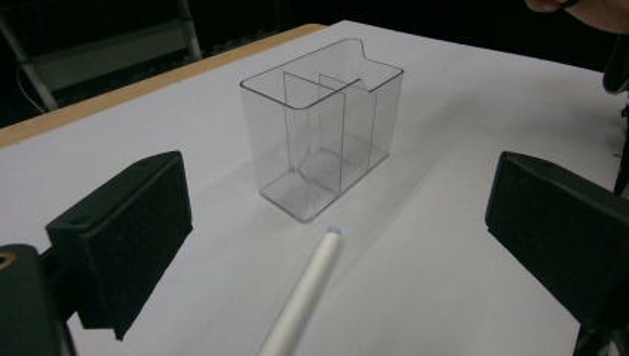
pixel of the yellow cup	No yellow cup in view
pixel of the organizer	(322, 126)
